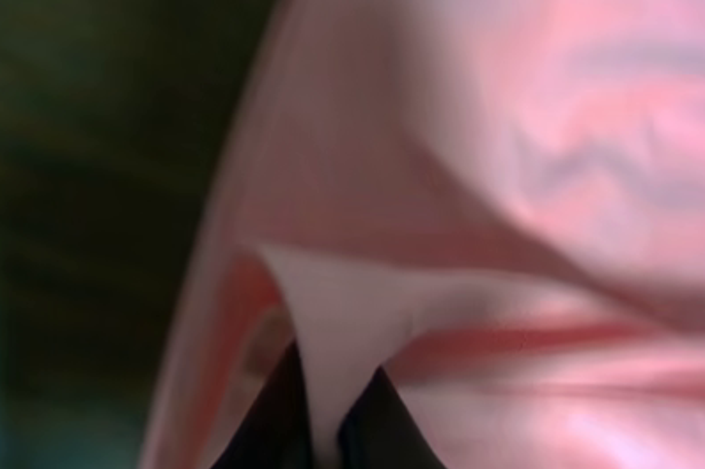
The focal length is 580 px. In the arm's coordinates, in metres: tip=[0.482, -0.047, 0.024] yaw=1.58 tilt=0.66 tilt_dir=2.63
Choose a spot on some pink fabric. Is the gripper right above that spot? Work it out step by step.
Pink fabric: pixel (548, 200)
Spot straight below the gripper: (275, 346)
Offset right in the picture ≈ 0.072 m
Offset up in the picture ≈ 0.031 m
Picture right, in the arm's axes = (cos(yaw), sin(yaw)) = (cos(1.58), sin(1.58)) = (-0.009, 1.000)
Picture up, in the arm's axes = (-sin(yaw), cos(yaw)) = (-1.000, -0.009)
Move = offset right × picture right + offset up × picture up = 0.072 × (-0.009, 1.000) + 0.031 × (-1.000, -0.009) = (-0.032, 0.072) m
Goal = tip + move = (0.482, -0.047) + (-0.032, 0.072) = (0.450, 0.025) m
Distance to move = √((-0.032)² + 0.072²) = 0.079 m
Lined up (within 0.02 m)? 0.079 ≥ 0.02, so no
